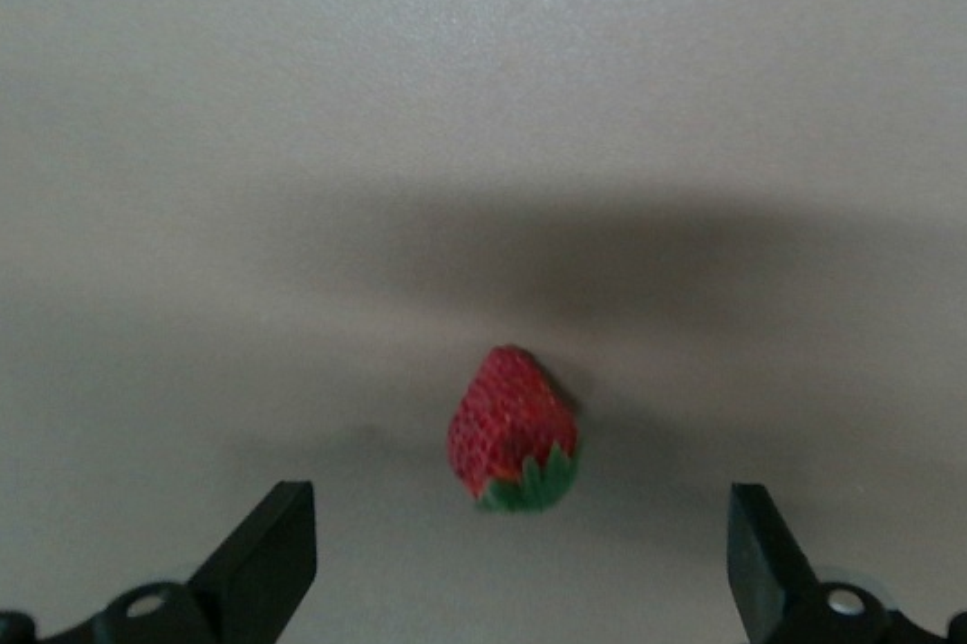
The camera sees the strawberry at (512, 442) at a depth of 6 inches.
